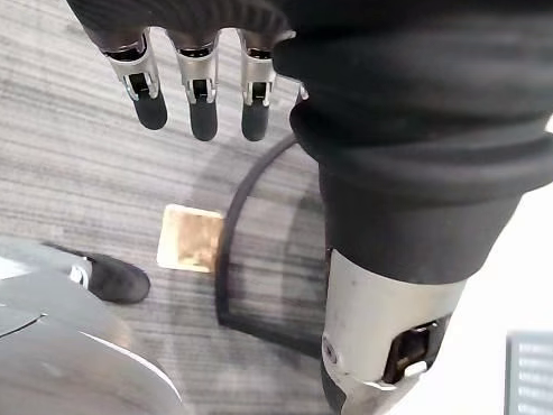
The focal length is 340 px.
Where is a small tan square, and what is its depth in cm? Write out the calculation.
Pixel: (190, 230)
Endpoints: (185, 269), (195, 207)
Apparent span = √((195 − 185)² + (269 − 207)²) = 63 px
True span ≈ 10.2 cm
Distance = focal length × true span ÷ apparent span = 340 × 10.2 ÷ 63 = 55.0 cm
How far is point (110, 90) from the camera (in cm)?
55.3
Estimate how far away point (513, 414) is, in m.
0.231
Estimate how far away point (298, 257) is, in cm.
59.4
